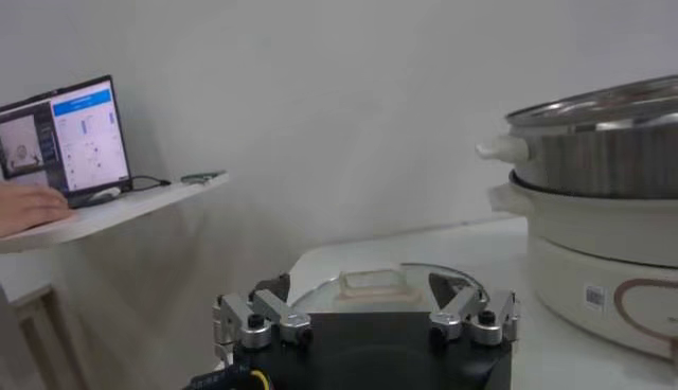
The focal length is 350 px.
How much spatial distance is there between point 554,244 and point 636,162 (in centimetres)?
12.0

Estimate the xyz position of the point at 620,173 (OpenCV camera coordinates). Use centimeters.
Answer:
(21.7, -2.0, 26.9)

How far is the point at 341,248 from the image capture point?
0.742 meters

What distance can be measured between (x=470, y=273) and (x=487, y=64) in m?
0.386

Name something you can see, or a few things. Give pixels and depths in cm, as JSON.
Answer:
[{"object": "cover", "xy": [371, 287], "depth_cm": 46.3}, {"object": "laptop", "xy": [68, 138], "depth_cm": 77.5}, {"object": "steamer wall", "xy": [614, 159], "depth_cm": 27.0}]

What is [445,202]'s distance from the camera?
2.347ft

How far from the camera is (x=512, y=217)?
0.686 metres

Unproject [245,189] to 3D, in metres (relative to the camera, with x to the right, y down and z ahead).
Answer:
(-0.222, -0.021, 0.798)

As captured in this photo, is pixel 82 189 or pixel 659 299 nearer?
pixel 659 299

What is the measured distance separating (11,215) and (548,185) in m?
0.642

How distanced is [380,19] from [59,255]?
1046mm

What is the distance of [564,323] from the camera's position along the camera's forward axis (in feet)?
1.199

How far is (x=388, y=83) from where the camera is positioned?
2.229 ft

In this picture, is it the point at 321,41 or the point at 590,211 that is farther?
the point at 321,41

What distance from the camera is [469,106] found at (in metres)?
0.660

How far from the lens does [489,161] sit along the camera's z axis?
2.220ft

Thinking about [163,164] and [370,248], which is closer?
[370,248]

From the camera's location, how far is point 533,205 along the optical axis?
14.15 inches
